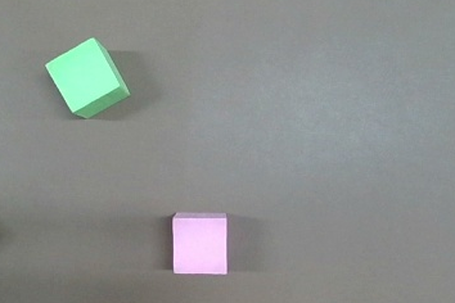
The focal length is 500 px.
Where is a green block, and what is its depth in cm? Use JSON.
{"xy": [86, 76], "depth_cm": 53.3}
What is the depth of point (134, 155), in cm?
60.1
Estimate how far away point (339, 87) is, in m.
0.58
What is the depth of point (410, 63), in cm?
57.9
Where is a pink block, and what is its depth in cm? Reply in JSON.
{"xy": [201, 234], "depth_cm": 54.7}
